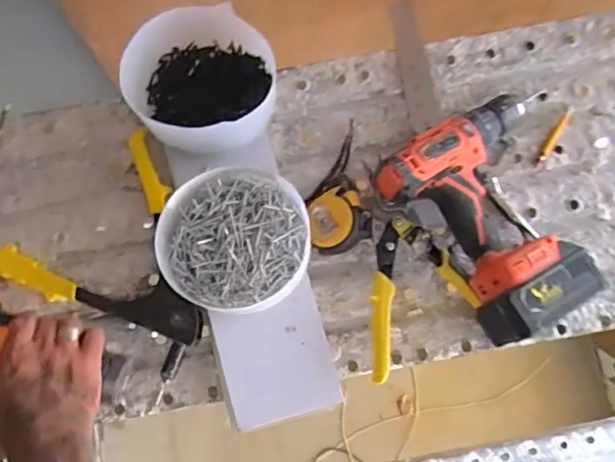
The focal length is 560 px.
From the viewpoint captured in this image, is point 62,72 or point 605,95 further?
point 62,72

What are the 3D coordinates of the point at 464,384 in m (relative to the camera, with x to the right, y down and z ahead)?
(0.642, 0.628, 2.280)

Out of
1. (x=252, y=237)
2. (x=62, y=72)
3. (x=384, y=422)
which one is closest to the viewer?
(x=252, y=237)

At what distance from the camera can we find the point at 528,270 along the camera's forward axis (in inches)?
21.33

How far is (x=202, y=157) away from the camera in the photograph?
63.5cm

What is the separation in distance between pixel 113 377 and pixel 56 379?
52 millimetres

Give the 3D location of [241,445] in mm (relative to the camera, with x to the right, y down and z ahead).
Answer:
(-267, 861, 2244)

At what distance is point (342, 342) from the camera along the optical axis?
2.056 ft

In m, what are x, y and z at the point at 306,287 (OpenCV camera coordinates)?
(-0.001, 0.062, 0.612)

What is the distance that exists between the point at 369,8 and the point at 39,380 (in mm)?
700

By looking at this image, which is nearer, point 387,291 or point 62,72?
point 387,291

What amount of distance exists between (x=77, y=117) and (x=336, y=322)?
0.394 metres

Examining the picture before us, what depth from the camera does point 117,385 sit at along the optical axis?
53.2 centimetres

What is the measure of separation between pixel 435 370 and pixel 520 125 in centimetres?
177.4

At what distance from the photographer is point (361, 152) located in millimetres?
671

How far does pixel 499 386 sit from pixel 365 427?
577 millimetres

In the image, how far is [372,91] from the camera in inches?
26.93

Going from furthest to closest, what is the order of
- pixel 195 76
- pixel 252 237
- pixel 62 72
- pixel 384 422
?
1. pixel 384 422
2. pixel 62 72
3. pixel 195 76
4. pixel 252 237

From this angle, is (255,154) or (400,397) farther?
(400,397)

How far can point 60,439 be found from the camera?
455mm

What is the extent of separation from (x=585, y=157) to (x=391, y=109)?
23.5 cm

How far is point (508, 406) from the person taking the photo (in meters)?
2.209

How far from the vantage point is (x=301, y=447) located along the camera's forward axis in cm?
219.7
